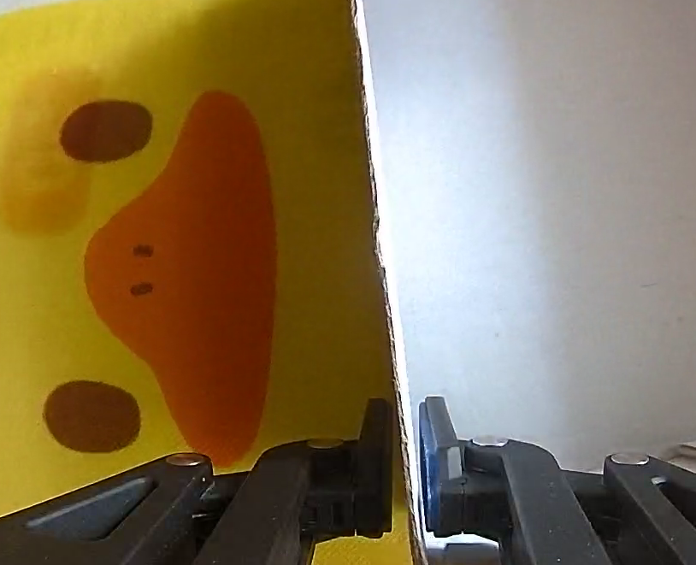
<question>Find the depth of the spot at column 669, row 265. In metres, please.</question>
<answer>0.178</answer>
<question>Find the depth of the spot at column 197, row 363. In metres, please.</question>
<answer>0.178</answer>
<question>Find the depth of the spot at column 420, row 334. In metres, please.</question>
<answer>0.183</answer>
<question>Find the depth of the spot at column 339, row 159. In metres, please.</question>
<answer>0.187</answer>
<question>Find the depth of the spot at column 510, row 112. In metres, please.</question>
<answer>0.188</answer>
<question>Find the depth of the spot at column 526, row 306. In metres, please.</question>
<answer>0.182</answer>
